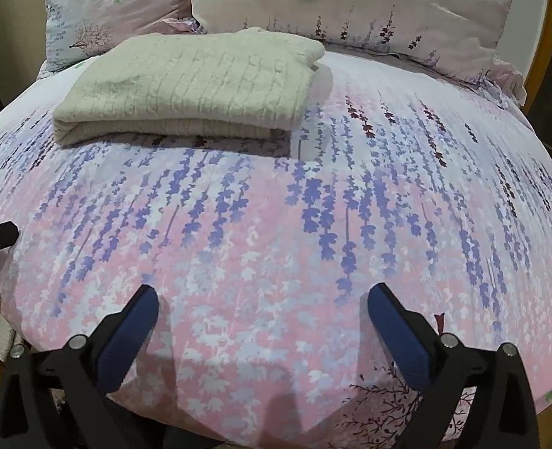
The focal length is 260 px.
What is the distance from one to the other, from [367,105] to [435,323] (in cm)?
19.9

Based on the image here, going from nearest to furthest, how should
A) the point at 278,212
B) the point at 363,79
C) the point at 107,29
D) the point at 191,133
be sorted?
1. the point at 278,212
2. the point at 191,133
3. the point at 363,79
4. the point at 107,29

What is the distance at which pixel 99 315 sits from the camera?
0.331 ft

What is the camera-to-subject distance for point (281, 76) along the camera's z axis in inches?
5.92

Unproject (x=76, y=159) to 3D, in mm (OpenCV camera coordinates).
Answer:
(-164, -53, 158)

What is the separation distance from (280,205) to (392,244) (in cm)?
6.8

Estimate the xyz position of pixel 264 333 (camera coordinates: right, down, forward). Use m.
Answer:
(-0.005, 0.048, 0.104)

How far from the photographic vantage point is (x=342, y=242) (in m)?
0.131

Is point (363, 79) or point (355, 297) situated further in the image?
point (363, 79)

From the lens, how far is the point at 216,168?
0.158 m

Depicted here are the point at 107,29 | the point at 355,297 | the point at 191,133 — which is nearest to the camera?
the point at 355,297

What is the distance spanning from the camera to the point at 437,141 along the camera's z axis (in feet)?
0.638

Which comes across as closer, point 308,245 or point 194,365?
point 194,365

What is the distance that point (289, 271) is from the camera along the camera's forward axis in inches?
4.78

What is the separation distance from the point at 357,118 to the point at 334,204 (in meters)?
0.104

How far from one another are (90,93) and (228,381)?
0.229 m

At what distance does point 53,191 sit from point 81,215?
0.158 feet

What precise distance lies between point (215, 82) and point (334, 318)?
6.23 inches

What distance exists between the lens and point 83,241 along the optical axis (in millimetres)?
124

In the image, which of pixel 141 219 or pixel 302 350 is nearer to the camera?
pixel 302 350

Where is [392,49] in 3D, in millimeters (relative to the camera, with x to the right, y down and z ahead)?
(191, -276, 304)

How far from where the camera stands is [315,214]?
14.1 cm

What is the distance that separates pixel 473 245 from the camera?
0.133 meters
